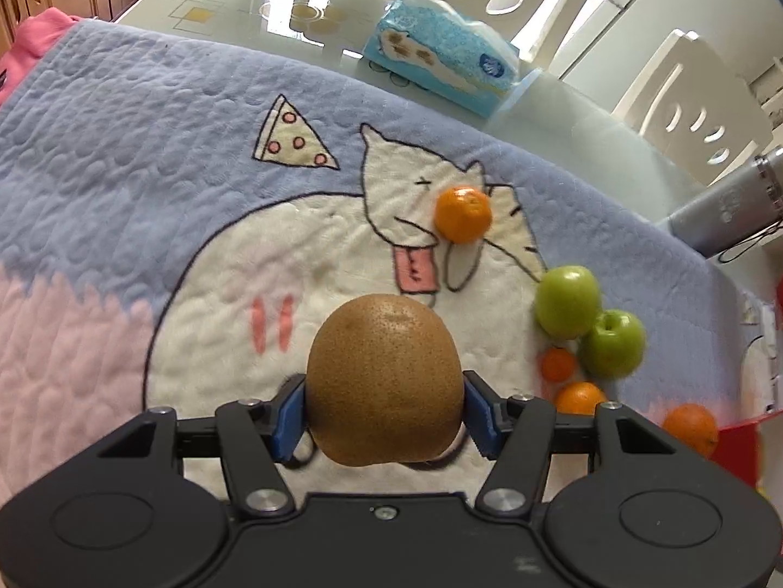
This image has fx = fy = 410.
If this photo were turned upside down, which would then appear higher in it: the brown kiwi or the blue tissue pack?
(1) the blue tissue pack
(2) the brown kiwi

(2)

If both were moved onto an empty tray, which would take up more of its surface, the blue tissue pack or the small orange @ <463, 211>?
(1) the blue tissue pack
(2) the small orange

(1)

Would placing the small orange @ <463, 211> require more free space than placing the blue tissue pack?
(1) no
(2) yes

(1)

